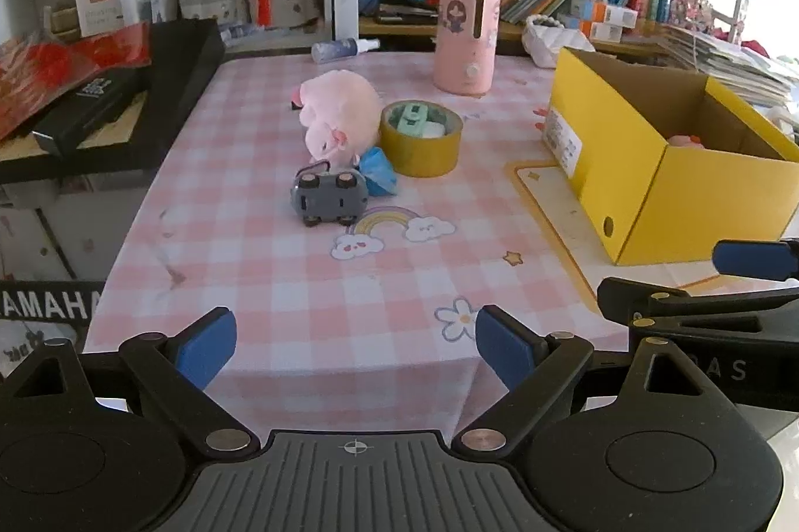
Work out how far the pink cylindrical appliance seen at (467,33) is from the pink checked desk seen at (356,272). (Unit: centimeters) Around 36.9 centimeters, point to point.
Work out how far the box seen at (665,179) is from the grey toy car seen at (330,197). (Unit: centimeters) Around 26.1 centimeters, point to point.
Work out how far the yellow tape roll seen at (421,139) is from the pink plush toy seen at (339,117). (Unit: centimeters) Around 7.8 centimeters, point to point.
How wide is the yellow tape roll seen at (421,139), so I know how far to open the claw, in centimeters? Just about 7.8 centimeters.
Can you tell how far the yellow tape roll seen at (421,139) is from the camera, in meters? 0.397 meters from the camera.
